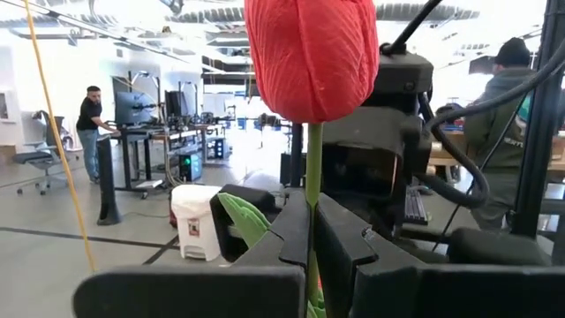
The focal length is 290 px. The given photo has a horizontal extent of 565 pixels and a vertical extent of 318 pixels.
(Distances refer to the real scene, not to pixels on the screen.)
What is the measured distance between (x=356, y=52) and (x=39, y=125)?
6868 mm

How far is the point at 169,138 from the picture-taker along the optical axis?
5008mm

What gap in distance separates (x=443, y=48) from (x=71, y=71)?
6554 millimetres

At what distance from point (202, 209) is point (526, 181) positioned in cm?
228.6

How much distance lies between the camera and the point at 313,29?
0.082m

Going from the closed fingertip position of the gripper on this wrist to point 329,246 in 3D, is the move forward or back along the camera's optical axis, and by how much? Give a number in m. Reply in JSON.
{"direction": "back", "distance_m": 0.028}

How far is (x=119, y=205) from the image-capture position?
3.979 metres

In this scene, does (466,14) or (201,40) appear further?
(201,40)

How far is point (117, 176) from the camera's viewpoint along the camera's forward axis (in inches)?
176.96

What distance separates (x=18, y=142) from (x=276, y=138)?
4.677 m

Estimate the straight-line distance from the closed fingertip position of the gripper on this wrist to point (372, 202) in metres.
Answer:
0.080

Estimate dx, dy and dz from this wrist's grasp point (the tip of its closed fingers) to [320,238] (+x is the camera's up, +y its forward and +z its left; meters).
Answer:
(-0.005, -0.019, -0.001)

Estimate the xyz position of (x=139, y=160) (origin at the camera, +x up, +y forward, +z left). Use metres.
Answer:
(0.032, 4.908, 2.502)

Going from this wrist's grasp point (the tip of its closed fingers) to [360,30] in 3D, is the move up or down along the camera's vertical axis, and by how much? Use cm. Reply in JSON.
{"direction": "up", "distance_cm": 6.0}

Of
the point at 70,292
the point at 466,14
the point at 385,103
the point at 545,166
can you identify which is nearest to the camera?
the point at 385,103

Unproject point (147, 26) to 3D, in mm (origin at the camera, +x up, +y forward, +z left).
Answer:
(2329, 4881, 2362)

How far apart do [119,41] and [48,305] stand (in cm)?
467.3

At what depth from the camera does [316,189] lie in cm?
9.9

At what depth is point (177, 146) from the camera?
532.1 cm

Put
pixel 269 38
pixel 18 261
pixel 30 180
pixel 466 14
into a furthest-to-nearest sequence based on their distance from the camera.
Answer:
pixel 30 180
pixel 466 14
pixel 18 261
pixel 269 38

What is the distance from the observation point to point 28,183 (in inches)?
183.53

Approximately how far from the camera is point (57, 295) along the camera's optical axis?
6.918 feet

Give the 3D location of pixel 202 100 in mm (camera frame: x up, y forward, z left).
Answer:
(1212, 5591, 1613)

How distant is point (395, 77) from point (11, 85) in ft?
22.564

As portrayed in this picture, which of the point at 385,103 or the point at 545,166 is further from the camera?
the point at 545,166

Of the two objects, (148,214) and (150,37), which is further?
(150,37)

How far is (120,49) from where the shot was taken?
17.046 ft
